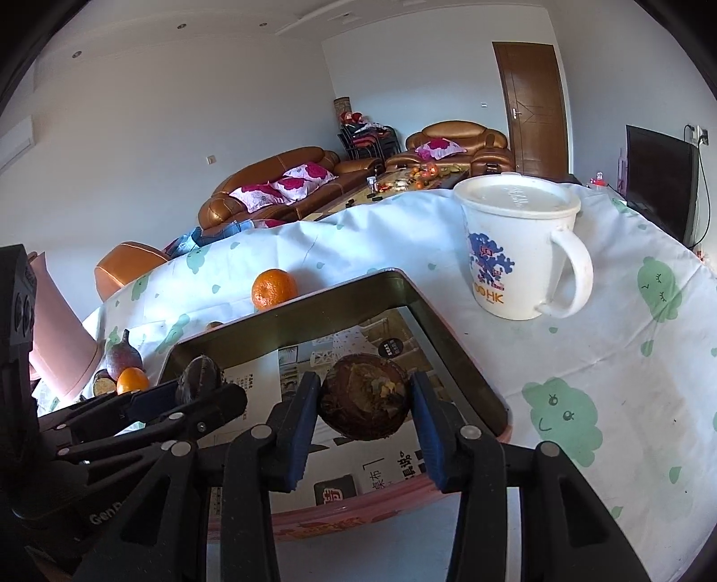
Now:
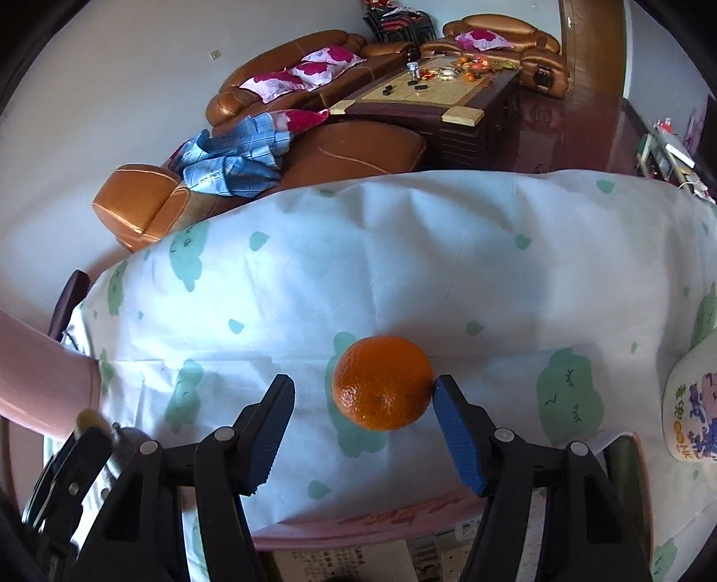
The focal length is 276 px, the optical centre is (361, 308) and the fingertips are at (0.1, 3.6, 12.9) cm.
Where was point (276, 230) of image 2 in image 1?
[243, 240]
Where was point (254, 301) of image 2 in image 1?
[228, 273]
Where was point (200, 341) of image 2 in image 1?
[191, 302]
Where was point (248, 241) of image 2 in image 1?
[230, 246]
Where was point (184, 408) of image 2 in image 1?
[171, 340]
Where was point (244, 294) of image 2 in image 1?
[223, 270]
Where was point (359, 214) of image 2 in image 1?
[278, 231]
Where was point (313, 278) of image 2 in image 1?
[255, 256]
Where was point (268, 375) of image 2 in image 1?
[226, 311]
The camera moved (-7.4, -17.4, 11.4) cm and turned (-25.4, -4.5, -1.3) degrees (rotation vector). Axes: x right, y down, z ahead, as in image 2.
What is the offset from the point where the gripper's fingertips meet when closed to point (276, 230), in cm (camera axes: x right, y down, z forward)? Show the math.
In image 1: (243, 240)
Lens distortion: too large to triangulate
Depth by eye ~ 14.3 cm
Right of the camera ~ -4.7 cm
Down from the camera ~ -4.3 cm
From the fingertips = (right, down, depth) - fingertips = (-4.7, -4.3, 14.3) - (0.1, 3.6, 12.9) = (-4.8, -7.9, 1.4) cm
Is that point where the fingertips would close? no
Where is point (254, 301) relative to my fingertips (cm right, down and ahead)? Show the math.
In image 1: (228, 273)
Lens distortion: small
Corrected for the turn = (228, 273) rotated by (25.4, 4.5, 1.3) degrees = (236, 132)
Shift in y = 132 - 301 = -169 px
Pixels from centre = 132 - 308 = -176 px
Depth = (focal length * move down - pixels from centre * move ahead) / shift = (276 * (-17.4) - (-176) * 11.4) / (-169) = (-4802.4 - (-2006.4)) / (-169) = -2796 / (-169) = 16.5 cm
Right of the camera ~ -6.7 cm
Down from the camera ~ -0.4 cm
From the fingertips = (right, down, depth) - fingertips = (-6.7, -0.4, 16.5) - (0.1, 3.6, 12.9) = (-6.8, -4.0, 3.6) cm
Is that point where the fingertips would close? no
